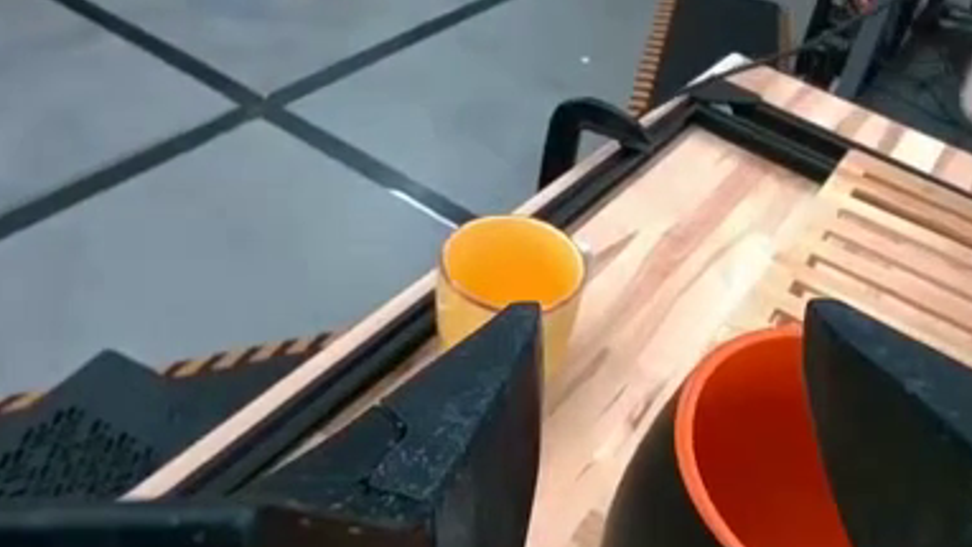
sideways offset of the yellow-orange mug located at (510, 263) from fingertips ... left 2.7 inches
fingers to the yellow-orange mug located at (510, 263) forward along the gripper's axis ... 15.2 inches
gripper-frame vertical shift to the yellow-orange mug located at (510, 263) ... down 6.5 inches
